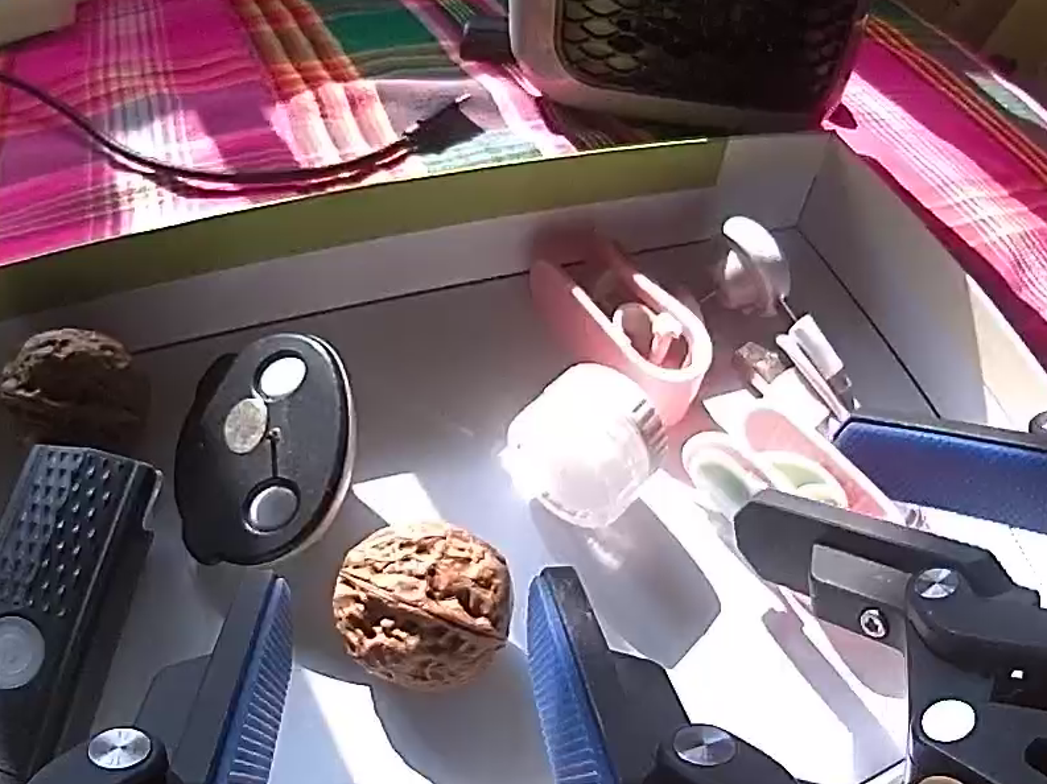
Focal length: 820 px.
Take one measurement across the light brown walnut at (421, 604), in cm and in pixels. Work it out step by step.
Actual size ≈ 2.8 cm
Opposite edges: (421, 522), (421, 690)
Size in the image = 690 − 522 = 168 px
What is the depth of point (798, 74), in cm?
22.1
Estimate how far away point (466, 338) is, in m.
0.19
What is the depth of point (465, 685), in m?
0.14
